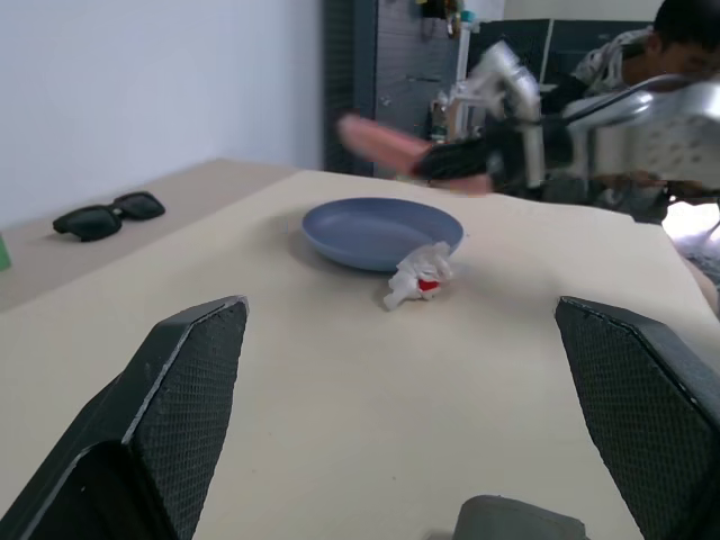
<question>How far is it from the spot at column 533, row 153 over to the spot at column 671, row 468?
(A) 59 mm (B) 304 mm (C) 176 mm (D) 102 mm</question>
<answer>B</answer>
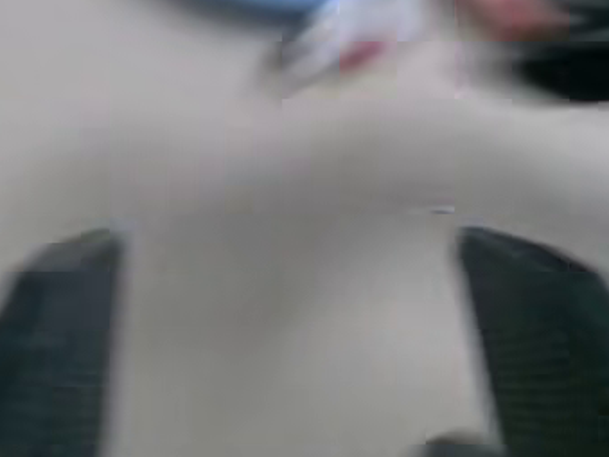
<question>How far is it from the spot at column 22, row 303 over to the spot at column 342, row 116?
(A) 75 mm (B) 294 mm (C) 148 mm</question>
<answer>B</answer>
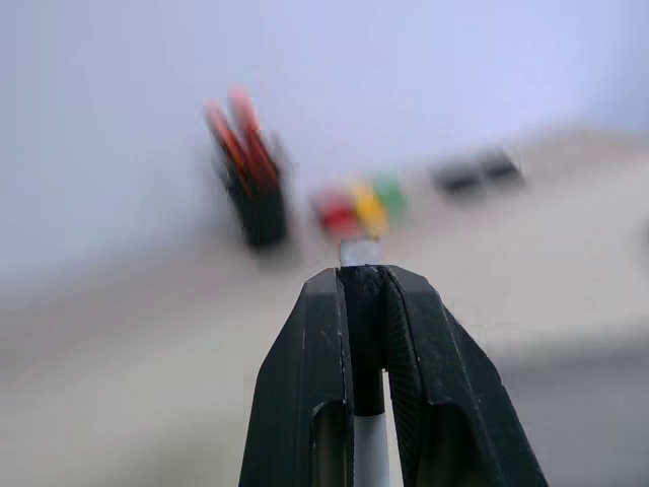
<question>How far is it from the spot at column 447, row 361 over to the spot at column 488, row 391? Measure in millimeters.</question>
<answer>7 mm</answer>
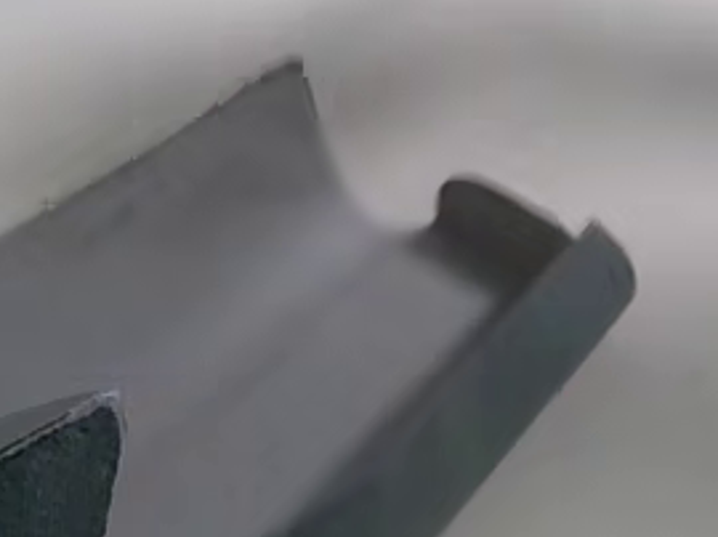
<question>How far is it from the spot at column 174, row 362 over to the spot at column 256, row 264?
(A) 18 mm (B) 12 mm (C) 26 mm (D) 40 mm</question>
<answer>D</answer>
